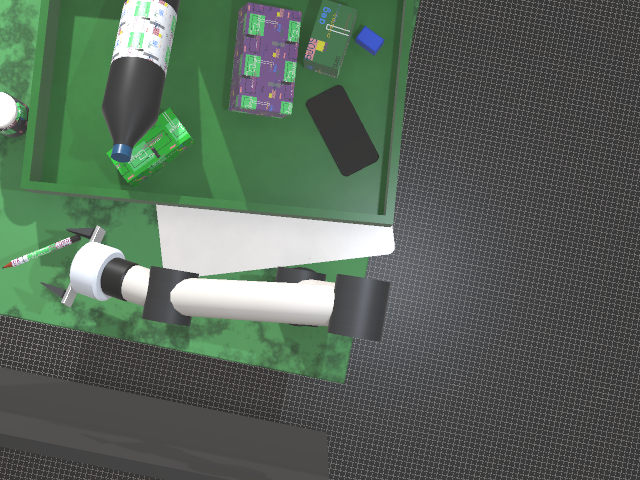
<question>Give an estimate of the distance between the spot at <42, 453> and the phone at pixel <342, 130>. I need it in metres. A rough figure will do.</question>
<answer>Approximately 0.7 m</answer>
<question>Is the spot at <584, 451> farther from the camera than the block at pixel <369, 40>? Write 1 for yes and 0 for no.</question>
<answer>1</answer>
<question>Which is farther away in this picture, the box at pixel <330, 38> or the spot at <542, 23>?</question>
<answer>The spot at <542, 23></answer>
<question>Depth estimate for the phone at pixel <342, 130>, please. I need it in metres. A rough figure will do.</question>
<answer>Approximately 1.9 m</answer>
<question>Which is the closer of the two, the spot at <596, 33> or the spot at <42, 453>?</question>
<answer>The spot at <42, 453></answer>
<question>Please report the distance between the lens and the spot at <259, 405>. I need it in metres. A rough figure will do.</question>
<answer>Approximately 2.6 m</answer>
